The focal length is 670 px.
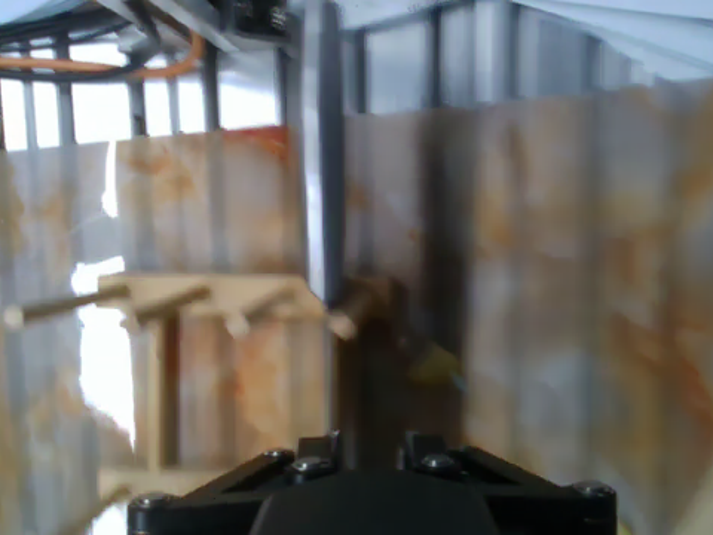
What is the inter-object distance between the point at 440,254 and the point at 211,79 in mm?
152

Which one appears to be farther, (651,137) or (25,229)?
(25,229)

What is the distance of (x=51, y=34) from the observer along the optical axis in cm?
36.0

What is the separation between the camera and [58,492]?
0.396 meters

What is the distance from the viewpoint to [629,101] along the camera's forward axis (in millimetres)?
335

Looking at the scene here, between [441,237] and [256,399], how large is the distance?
0.137 metres

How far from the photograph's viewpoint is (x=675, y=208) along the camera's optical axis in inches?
13.33

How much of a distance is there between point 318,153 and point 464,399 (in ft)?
0.561

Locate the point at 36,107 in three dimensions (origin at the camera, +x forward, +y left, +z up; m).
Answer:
(0.370, 0.172, 0.086)

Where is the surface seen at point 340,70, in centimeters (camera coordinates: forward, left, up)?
(26.4, 0.6, 7.7)

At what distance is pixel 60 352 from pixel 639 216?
323mm

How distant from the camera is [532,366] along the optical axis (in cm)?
35.7

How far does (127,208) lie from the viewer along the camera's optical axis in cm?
37.1

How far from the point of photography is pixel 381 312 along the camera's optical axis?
36.2cm

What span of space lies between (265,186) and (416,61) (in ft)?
0.338

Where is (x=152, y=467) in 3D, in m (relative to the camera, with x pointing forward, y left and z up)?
(0.388, 0.115, -0.113)

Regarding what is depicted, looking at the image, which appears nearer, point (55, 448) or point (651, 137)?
point (651, 137)

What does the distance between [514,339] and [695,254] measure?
0.336 ft

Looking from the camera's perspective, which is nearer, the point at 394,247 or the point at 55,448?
the point at 394,247

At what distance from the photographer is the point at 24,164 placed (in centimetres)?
37.4

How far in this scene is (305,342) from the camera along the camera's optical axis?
36.9cm
